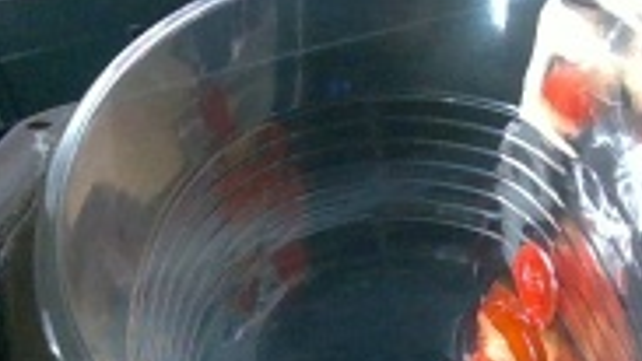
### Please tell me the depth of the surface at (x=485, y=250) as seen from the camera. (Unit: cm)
The surface at (x=485, y=250) sits about 14.9 cm away.

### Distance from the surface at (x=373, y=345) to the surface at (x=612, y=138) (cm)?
Looks like 8.0 cm.

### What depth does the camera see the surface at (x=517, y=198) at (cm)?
Depth: 13.6 cm.

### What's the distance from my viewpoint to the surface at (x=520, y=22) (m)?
It's about 0.113 m away.

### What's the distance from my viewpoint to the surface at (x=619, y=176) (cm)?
It's about 10.6 cm away.

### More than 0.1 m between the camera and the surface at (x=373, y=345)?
Yes.

